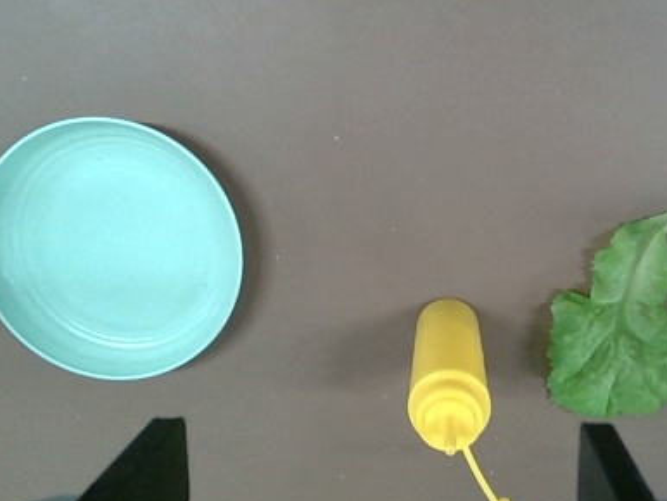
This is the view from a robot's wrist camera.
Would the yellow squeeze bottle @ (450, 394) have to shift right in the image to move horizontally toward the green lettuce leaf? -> Yes
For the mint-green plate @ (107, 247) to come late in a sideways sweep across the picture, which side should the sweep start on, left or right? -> Right
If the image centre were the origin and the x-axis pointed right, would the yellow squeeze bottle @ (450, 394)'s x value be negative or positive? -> Positive
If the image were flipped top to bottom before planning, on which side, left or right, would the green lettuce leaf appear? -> Right
